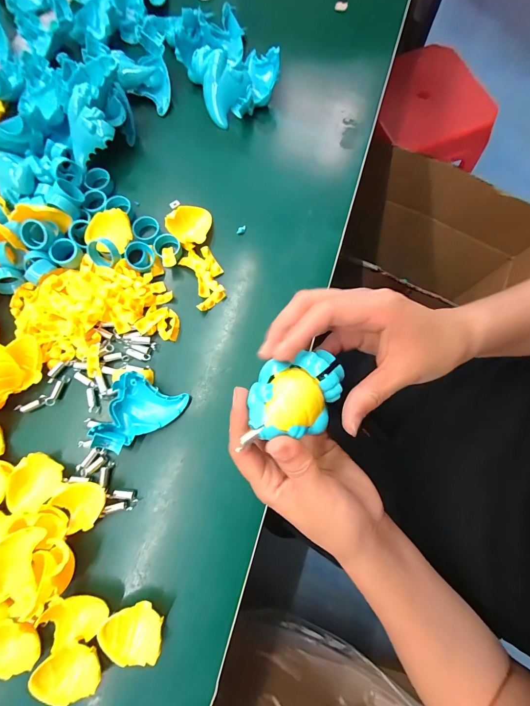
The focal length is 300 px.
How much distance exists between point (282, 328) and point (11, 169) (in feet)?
1.01

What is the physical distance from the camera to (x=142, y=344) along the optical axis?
0.27 meters

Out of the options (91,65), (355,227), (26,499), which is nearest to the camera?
(26,499)

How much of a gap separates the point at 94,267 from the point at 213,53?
0.26 m

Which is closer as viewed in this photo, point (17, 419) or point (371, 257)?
point (17, 419)

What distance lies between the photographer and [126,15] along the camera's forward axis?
1.213ft

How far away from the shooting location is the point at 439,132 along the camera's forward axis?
70.9 cm

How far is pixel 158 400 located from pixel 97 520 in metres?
0.10

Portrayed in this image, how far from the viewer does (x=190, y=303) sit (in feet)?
0.97

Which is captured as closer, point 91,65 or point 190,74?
point 91,65

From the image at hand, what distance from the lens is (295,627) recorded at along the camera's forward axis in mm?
640

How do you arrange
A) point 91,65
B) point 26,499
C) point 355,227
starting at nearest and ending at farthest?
1. point 26,499
2. point 91,65
3. point 355,227

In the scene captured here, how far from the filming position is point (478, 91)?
717 mm

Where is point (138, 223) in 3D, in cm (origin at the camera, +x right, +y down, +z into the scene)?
(-12.6, -12.7, 30.1)

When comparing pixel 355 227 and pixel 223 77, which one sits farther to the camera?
pixel 355 227

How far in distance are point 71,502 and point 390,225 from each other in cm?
84.6

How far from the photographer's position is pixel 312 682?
0.53 metres

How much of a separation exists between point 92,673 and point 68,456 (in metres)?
0.16

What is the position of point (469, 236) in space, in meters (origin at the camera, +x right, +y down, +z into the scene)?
(0.462, -0.261, 0.699)

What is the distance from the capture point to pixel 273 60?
0.32m

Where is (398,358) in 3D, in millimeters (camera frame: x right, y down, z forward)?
(82, 4, 187)

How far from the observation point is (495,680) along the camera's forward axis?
21.1 cm

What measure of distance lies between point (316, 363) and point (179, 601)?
0.23m
